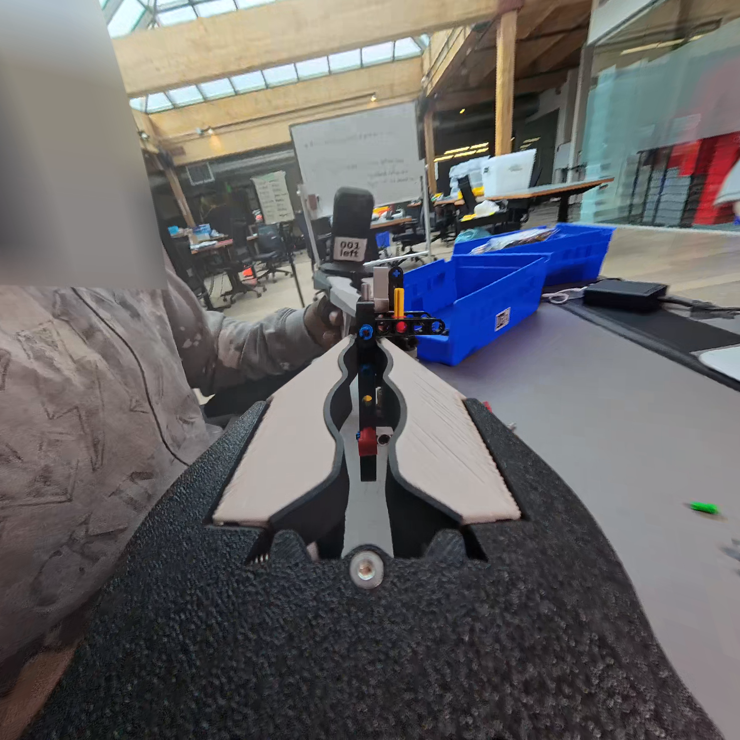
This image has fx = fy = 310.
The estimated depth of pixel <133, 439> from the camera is 26.1 centimeters.
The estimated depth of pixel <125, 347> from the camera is 28.1 centimeters.
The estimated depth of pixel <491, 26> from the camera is 478.6 centimeters.
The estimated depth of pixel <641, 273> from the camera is 269.9 centimeters.
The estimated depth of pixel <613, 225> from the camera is 482.2 centimeters.
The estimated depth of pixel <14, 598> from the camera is 17.7 centimeters.
